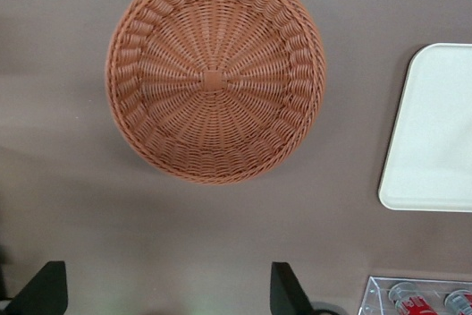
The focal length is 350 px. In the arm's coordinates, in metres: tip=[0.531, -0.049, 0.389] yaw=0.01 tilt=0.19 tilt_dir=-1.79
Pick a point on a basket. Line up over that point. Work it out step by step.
Basket: pixel (215, 65)
Where the gripper would land: (198, 103)
Gap right in the image ≈ 0.025 m
Gap up in the image ≈ 0.055 m
Image right, in the arm's axes = (cos(yaw), sin(yaw)) = (cos(0.01), sin(0.01)) = (1.000, 0.010)
Image up, in the arm's axes = (-sin(yaw), cos(yaw)) = (-0.010, 1.000)
Move = gap right * image right + gap up * image up = 0.025 * (1.000, 0.010) + 0.055 * (-0.010, 1.000) = (0.024, 0.055) m
New position = tip + move = (0.531, -0.049) + (0.024, 0.055) = (0.555, 0.006) m
Distance to move = sqrt(0.024^2 + 0.055^2) = 0.060 m
Lined up before moving (within 0.02 m)? 0.060 >= 0.02, so no
